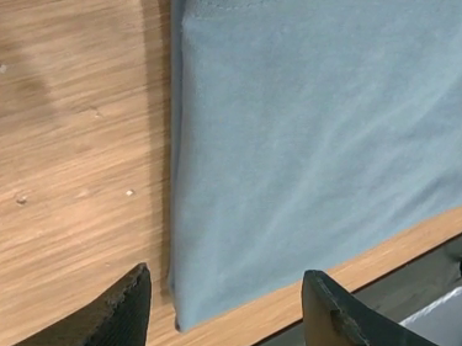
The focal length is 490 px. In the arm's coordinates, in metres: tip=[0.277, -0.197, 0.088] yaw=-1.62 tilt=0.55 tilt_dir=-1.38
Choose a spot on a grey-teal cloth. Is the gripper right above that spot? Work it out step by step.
Grey-teal cloth: at (360, 54)
Where the gripper would land: (134, 144)
Offset right in the image ≈ 0.089 m
Offset up in the image ≈ 0.029 m
Image right, in the arm's axes = (cos(yaw), sin(yaw)) = (cos(-1.62), sin(-1.62)) = (-0.049, -0.999)
Image up, in the arm's axes = (-sin(yaw), cos(yaw)) = (0.999, -0.049)
Move = offset right × image right + offset up × image up = 0.089 × (-0.049, -0.999) + 0.029 × (0.999, -0.049) = (0.025, -0.090) m
Goal = tip + move = (0.277, -0.197) + (0.025, -0.090) = (0.302, -0.287) m
Distance to move = √(0.025² + (-0.090)²) = 0.093 m
Lined up (within 0.02 m)? 0.093 ≥ 0.02, so no
